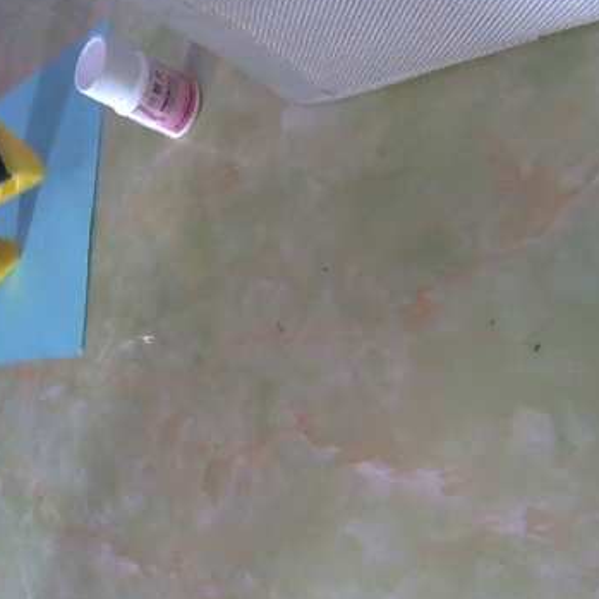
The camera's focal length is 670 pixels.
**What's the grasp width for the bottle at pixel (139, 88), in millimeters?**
28mm, roughly.

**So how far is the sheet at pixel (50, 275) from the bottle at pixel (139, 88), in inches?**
The distance is about 6.0in.

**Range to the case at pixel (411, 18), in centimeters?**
Maybe 19.4cm.

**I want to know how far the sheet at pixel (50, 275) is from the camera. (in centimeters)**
That's 40.6cm.

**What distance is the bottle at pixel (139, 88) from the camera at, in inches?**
I'd say 11.7in.

